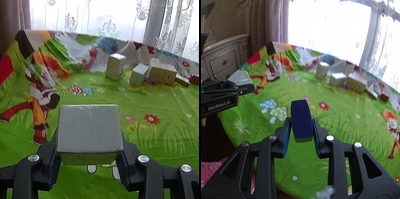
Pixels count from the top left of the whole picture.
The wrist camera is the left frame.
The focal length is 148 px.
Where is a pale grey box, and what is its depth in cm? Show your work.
Position in the image: (89, 128)
Edge pixels: (55, 135), (121, 135)
Span in the image = 121 - 55 = 66 px
Actual span ≈ 4.1 cm
Distance from the camera = focal length × actual span / span in the image = 148 × 4.1 / 66 = 9.2 cm
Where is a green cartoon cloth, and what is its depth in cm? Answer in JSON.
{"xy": [150, 98], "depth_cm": 37.7}
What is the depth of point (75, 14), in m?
0.588
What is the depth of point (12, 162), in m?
0.176
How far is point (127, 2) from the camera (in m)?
0.540
